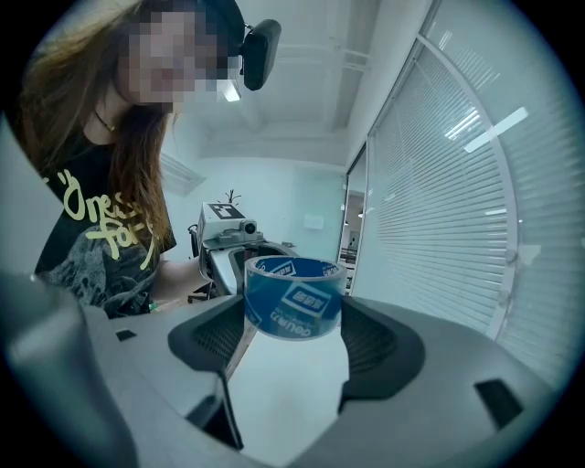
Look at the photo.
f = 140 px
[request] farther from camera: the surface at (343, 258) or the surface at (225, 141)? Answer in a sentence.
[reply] The more distant is the surface at (225, 141).
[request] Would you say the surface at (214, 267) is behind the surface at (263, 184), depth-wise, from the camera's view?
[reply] No.
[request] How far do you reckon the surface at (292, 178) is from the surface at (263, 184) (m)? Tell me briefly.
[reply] ~0.52 m
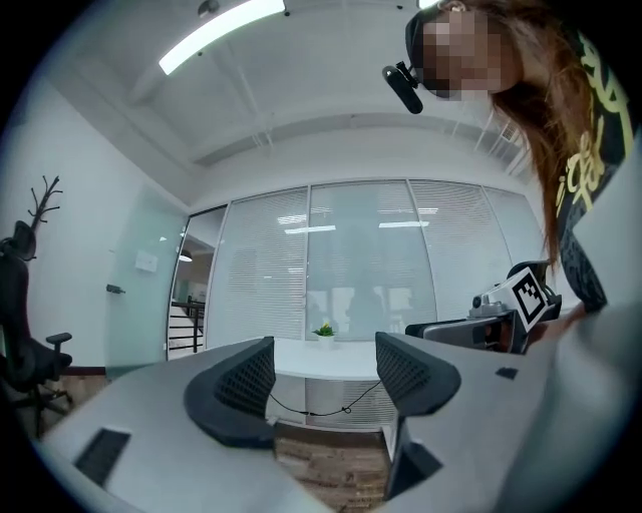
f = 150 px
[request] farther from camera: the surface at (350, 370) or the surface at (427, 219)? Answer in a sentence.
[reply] The more distant is the surface at (427, 219).
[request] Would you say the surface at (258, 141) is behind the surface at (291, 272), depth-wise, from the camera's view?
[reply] Yes.
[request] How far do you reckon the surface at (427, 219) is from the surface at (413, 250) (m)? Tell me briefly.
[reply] ~0.37 m
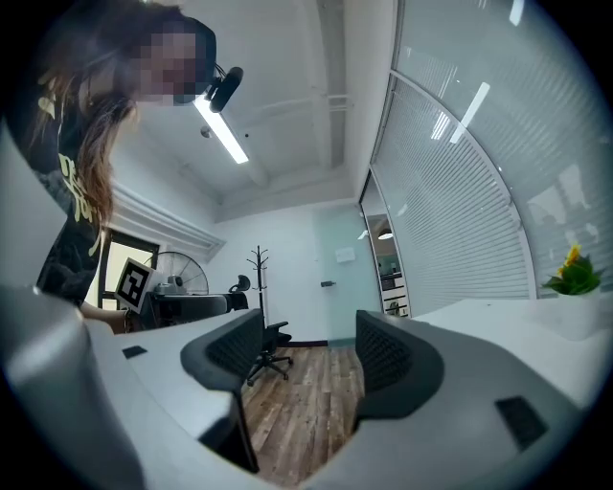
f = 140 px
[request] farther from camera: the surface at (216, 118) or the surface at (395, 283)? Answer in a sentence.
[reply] The more distant is the surface at (395, 283).
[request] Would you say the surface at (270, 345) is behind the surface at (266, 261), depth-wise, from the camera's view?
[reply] No.
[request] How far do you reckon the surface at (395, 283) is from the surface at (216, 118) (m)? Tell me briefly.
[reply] ~3.52 m
